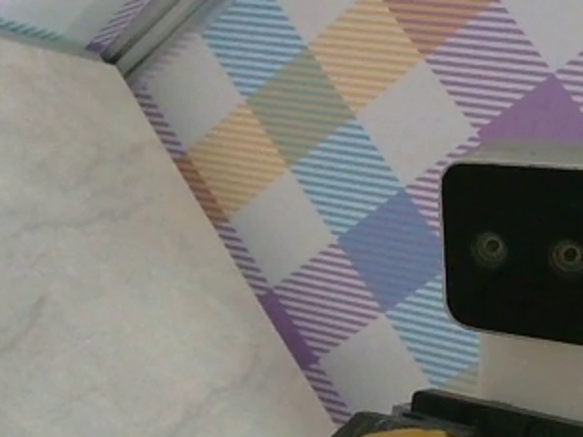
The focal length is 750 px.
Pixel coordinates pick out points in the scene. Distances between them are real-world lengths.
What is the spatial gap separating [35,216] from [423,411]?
44.3 cm

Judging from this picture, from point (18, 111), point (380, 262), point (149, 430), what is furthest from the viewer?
point (380, 262)

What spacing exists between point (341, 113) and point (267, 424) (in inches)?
12.24

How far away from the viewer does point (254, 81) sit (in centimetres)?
79.1

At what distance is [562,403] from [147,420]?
1.294 ft

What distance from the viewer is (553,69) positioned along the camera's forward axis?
65.1 centimetres

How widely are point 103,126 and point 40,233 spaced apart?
17.8 cm

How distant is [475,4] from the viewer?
68.2 cm

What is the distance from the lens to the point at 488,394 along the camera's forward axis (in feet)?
0.576

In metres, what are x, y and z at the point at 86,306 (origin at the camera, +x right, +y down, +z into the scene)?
(-0.139, 0.061, 0.542)

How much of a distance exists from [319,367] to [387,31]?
341 mm

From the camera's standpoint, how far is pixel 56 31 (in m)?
0.760

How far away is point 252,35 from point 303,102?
0.091 meters

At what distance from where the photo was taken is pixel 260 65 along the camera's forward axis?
0.787 meters

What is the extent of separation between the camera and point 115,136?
2.329ft

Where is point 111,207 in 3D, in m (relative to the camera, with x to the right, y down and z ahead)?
(-0.143, -0.009, 0.636)

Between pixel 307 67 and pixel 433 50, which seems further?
pixel 307 67

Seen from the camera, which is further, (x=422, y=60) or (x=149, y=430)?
(x=422, y=60)

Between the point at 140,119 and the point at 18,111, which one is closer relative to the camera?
the point at 18,111

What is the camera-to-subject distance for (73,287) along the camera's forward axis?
544 millimetres

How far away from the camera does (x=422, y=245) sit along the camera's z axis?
0.713 meters

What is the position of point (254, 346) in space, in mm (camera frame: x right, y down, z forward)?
(-31, 112, 668)

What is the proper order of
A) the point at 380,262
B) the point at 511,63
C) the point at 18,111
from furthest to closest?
1. the point at 380,262
2. the point at 511,63
3. the point at 18,111
